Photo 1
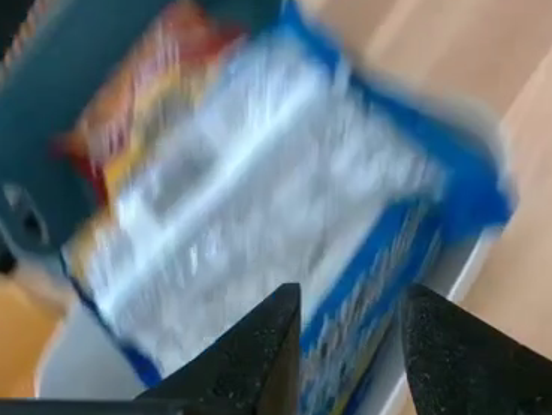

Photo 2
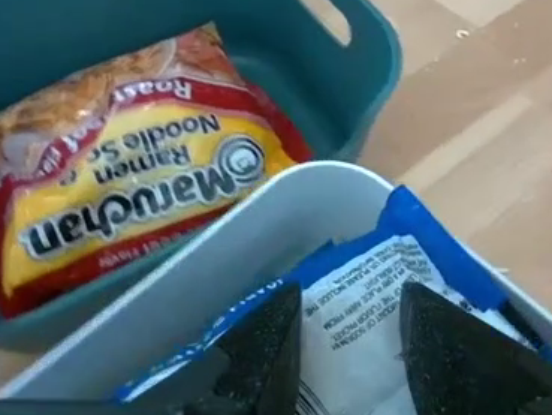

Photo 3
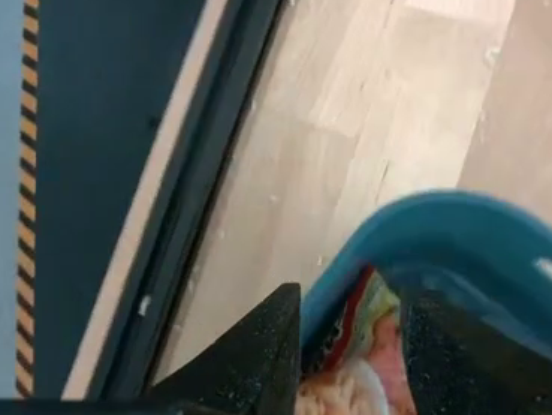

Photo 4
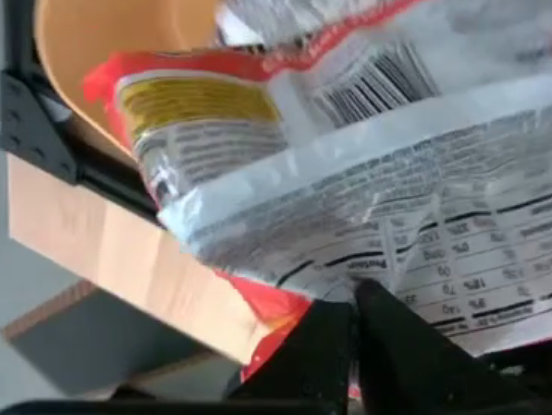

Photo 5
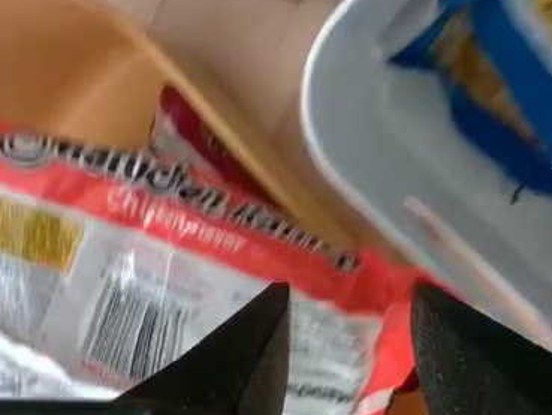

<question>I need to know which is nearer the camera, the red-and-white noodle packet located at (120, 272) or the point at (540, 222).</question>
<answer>The red-and-white noodle packet located at (120, 272).</answer>
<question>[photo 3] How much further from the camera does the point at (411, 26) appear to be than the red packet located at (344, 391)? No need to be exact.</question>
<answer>58 mm.</answer>
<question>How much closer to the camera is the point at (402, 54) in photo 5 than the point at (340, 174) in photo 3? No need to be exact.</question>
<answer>50 mm.</answer>
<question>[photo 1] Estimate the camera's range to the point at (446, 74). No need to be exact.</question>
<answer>263 mm.</answer>
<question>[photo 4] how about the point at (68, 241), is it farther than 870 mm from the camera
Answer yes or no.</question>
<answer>No.</answer>
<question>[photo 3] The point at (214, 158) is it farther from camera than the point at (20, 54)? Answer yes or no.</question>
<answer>No.</answer>
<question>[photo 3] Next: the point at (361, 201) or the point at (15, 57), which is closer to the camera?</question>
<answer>The point at (361, 201).</answer>
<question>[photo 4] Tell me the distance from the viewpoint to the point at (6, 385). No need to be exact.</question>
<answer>2298 mm.</answer>
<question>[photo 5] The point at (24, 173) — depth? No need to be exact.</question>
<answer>131 mm.</answer>
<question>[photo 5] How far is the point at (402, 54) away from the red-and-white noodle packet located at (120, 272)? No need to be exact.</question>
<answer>114 mm.</answer>
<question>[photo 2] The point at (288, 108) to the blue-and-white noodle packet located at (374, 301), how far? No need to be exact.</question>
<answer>162 mm.</answer>
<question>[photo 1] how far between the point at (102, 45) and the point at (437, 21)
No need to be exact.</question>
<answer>196 mm.</answer>
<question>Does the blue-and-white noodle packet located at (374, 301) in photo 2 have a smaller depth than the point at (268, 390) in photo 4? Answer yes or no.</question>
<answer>No.</answer>
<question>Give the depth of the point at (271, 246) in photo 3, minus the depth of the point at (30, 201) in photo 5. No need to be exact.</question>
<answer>83 mm.</answer>
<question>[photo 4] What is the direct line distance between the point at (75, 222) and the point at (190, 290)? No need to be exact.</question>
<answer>107 mm.</answer>
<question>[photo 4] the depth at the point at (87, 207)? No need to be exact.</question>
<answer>382 mm.</answer>
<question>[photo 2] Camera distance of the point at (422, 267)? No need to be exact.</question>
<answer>108 mm.</answer>
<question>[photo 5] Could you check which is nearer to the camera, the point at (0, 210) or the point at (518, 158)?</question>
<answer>The point at (0, 210).</answer>
